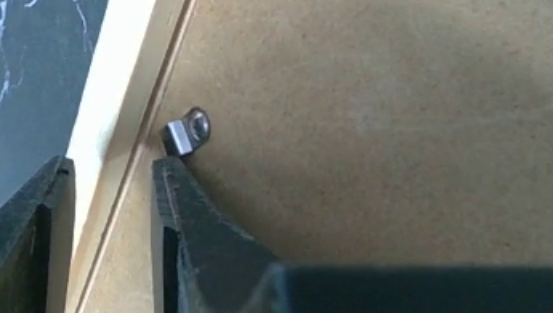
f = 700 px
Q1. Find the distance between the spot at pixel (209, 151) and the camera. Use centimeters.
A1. Looks like 14.2 centimeters.

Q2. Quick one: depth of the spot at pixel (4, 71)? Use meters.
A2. I'd say 0.237 meters.

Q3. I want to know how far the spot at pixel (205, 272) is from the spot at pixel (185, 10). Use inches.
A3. About 2.6 inches, straight-line.

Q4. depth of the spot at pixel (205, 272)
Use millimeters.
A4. I'd say 84 millimeters.

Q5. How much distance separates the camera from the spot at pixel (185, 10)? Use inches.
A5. It's 5.3 inches away.

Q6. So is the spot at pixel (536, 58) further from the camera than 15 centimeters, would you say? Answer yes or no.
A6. no

